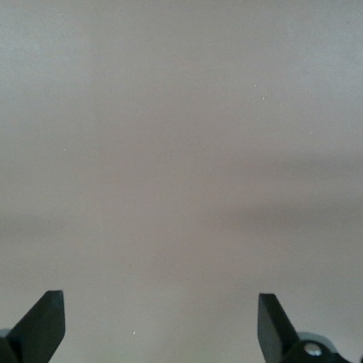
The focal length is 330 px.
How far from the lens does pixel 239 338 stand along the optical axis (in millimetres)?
616

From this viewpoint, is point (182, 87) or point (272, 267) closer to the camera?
point (182, 87)

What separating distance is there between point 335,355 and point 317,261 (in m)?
0.521

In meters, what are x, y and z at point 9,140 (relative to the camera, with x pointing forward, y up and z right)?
(0.521, 0.065, -0.272)

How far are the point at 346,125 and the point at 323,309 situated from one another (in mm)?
334

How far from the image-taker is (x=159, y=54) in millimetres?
497

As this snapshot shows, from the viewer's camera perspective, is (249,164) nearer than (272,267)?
Yes

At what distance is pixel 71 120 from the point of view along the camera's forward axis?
0.517 metres

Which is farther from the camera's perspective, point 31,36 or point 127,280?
point 127,280

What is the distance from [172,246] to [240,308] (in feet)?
0.570

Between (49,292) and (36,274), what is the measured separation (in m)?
0.481

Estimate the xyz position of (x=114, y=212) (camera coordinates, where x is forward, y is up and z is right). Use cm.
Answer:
(55.4, -5.3, -11.2)

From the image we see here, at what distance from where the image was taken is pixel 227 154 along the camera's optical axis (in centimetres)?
53.5

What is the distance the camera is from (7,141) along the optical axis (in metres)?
0.521

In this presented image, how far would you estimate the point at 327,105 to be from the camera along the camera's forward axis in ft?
1.703

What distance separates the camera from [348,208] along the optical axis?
557 mm

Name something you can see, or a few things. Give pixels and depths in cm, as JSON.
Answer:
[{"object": "table", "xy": [160, 323], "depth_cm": 60.6}]

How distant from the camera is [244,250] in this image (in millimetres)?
574
